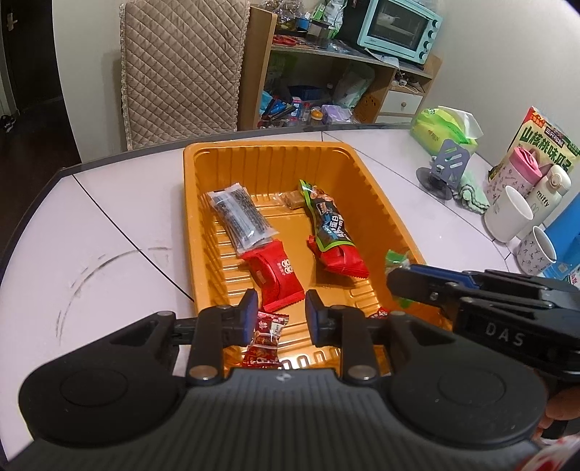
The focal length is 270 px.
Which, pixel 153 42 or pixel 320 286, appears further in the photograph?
pixel 153 42

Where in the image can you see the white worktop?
[108,225]

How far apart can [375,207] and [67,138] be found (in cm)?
209.7

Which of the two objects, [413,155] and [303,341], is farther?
[413,155]

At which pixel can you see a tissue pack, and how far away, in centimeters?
(442, 126), 49.4 centimeters

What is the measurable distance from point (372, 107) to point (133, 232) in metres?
1.15

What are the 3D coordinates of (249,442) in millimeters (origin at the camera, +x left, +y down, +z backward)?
(6, 40, -39)

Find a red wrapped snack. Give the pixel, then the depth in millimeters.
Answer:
(277, 275), 247 millimeters

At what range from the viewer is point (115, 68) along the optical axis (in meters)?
0.80

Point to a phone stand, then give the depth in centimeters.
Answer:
[446, 168], 40.6 centimeters

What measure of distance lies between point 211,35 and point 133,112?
373 millimetres

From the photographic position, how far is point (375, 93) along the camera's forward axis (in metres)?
1.05

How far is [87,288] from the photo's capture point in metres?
0.22

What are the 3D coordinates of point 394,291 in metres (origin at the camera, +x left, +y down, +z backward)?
(-0.076, 0.043, -0.172)

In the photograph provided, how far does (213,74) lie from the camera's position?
81.2 centimetres

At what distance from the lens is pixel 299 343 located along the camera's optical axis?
0.780 feet

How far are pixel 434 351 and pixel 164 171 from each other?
14.47 inches

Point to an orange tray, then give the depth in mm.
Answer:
(377, 188), 299 mm

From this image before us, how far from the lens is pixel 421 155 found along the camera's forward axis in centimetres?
52.3

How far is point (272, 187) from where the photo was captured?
1.129 ft

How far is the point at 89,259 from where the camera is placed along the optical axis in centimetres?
24.2

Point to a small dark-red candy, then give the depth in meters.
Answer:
(266,338), 0.216 meters

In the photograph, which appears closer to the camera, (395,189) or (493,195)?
(395,189)
